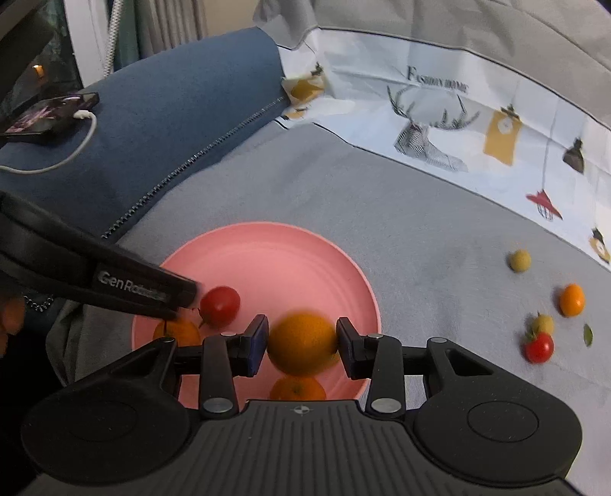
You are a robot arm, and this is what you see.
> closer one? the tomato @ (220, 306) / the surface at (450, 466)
the surface at (450, 466)
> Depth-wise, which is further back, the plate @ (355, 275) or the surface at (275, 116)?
the surface at (275, 116)
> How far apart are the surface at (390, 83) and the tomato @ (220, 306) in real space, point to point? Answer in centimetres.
50.2 centimetres
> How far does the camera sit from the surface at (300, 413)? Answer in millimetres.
55 millimetres
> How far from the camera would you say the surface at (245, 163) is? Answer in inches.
14.0 inches
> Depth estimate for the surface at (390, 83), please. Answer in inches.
18.2 inches
